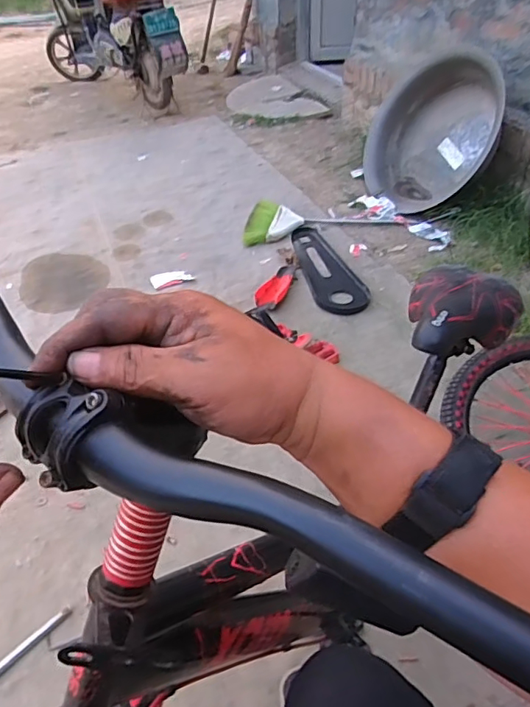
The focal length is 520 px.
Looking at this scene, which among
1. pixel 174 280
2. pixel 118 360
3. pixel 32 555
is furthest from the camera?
pixel 174 280

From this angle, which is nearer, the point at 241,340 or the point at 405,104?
the point at 241,340

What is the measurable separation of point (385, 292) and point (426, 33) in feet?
4.396

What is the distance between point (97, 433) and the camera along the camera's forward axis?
0.237 m

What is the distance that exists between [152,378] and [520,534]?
0.178m

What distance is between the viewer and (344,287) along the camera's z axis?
5.382 ft

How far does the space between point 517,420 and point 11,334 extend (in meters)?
1.072

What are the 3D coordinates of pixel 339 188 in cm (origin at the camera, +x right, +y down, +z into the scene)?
(31.7, -70.2, 221.6)

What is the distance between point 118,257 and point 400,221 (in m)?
1.018

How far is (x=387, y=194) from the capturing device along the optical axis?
2.145 meters

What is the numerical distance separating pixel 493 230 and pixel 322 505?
1858mm

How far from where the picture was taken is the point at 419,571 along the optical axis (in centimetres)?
18.2

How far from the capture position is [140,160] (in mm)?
2529

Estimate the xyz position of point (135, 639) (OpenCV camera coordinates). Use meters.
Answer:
(-0.078, 0.173, 0.316)

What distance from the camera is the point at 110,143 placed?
2.636m

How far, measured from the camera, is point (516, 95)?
75.73 inches

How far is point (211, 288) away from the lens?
1.692 metres

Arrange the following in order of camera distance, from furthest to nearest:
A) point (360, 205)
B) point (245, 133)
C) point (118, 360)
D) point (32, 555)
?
point (245, 133)
point (360, 205)
point (32, 555)
point (118, 360)

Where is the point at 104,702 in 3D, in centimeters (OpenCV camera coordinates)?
(-11.2, 24.3, 36.5)

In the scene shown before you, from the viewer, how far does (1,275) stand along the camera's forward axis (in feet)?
6.073

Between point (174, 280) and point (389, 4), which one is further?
point (389, 4)

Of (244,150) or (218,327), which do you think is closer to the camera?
(218,327)

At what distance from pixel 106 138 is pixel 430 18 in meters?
1.601
